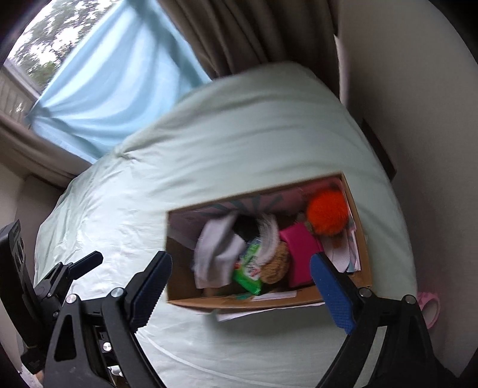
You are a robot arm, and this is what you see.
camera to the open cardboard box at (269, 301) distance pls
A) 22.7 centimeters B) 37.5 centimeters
A
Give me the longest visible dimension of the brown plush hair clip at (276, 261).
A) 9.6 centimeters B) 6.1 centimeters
B
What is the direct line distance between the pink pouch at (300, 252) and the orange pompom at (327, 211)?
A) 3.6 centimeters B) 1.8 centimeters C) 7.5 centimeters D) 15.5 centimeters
C
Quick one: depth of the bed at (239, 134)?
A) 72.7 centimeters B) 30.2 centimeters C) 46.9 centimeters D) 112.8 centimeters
C
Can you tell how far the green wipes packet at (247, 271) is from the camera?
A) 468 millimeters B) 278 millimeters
B
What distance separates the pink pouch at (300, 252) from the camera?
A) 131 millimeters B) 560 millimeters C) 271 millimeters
C
